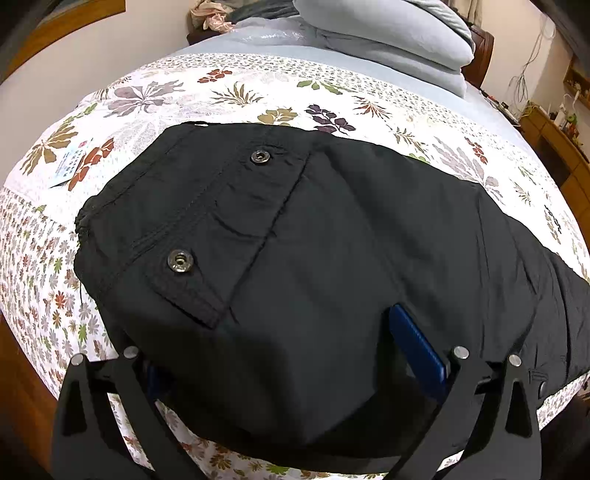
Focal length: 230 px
the floral bedspread at [236, 92] depth (cm) ... 29.8
true distance the floral bedspread at [236, 92] to point [287, 362] (cm) ... 37.5
point [287, 362] observed depth (cm) ... 8.3
point [361, 146] or point [191, 268] nearer camera ... point [191, 268]
closest between point [359, 218] and point [320, 397] ... point [320, 397]
point [301, 389] depth estimate (cm) ... 8.0
range to point [222, 259] (cm) ... 9.7
point [301, 389] to point [361, 146] straight line (cm) ... 15.5
